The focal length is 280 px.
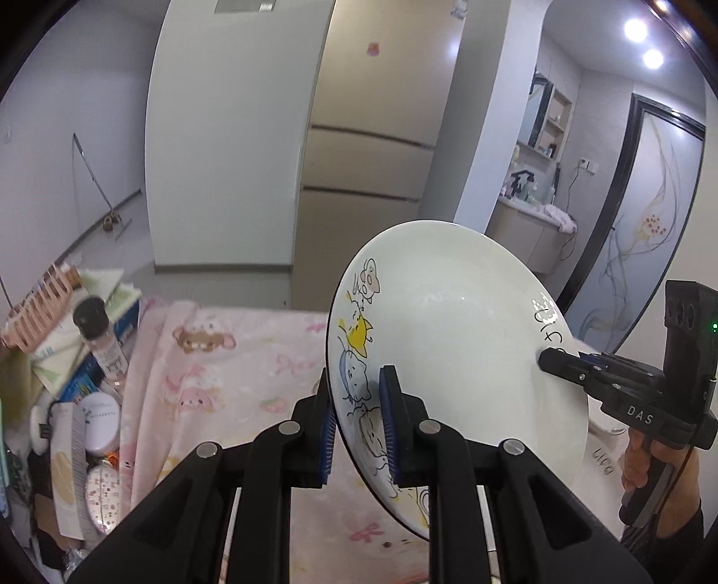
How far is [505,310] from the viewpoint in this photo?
19.0cm

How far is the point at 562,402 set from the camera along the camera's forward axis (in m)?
0.159

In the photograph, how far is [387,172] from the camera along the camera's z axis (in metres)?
1.017

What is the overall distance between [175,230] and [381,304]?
1.779 meters

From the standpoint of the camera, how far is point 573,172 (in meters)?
1.507

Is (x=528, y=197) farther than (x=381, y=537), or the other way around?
(x=528, y=197)

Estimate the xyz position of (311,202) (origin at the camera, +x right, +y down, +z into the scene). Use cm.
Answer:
(-18.9, -40.0, 103.2)

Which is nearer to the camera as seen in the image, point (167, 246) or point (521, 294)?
point (521, 294)

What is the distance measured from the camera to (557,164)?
1.608m

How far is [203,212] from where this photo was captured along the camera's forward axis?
55.20 inches

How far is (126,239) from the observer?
1.743 meters

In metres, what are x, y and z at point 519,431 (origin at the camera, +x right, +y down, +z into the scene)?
(0.109, 0.087, 0.149)

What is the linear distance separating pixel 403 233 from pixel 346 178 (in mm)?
954

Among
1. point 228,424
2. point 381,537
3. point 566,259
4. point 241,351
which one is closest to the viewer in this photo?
point 381,537

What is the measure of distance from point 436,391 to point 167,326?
0.325 m

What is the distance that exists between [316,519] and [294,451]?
0.178m

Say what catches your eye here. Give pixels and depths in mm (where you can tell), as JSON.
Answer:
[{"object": "pink cartoon-print cloth", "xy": [234, 369], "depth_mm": 287}, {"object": "dark-capped bottle", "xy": [101, 337]}, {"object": "white plate", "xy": [453, 342], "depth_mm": 165}]

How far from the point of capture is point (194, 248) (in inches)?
60.13
